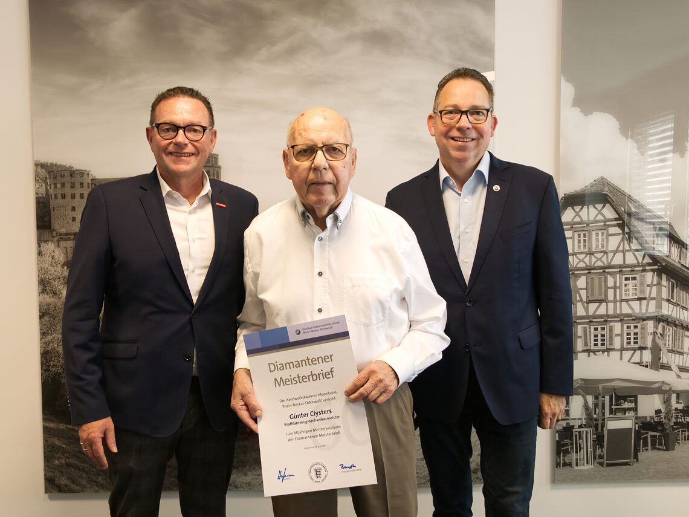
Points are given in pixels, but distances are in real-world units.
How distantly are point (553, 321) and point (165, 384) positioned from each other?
4.53 feet

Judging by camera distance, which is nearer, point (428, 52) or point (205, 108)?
point (205, 108)

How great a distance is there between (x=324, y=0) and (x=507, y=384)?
198 centimetres

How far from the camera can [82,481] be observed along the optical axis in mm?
2496

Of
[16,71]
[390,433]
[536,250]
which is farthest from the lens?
[16,71]

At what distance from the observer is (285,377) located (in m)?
1.46

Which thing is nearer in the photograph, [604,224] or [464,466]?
[464,466]

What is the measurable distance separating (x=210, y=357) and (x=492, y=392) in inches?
39.2

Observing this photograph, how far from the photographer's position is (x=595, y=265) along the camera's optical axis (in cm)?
260

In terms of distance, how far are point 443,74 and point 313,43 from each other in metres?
0.67

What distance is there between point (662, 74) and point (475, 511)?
2.41 metres

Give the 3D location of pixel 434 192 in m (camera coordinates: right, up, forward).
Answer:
(0.33, 0.24, 1.86)

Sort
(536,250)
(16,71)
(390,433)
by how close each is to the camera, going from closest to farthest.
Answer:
(390,433), (536,250), (16,71)

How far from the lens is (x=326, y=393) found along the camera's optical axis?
1468 mm

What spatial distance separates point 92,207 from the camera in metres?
1.72

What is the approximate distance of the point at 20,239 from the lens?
8.07 ft

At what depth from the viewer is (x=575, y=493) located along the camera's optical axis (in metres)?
2.66

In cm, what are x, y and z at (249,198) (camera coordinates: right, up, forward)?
(-38, 24, 196)

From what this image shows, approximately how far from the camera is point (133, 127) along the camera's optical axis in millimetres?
2454

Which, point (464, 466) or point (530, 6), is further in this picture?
point (530, 6)

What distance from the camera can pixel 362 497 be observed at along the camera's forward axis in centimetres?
155

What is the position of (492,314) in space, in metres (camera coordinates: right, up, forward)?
(0.51, -0.19, 1.76)

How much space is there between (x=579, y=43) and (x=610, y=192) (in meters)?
0.76
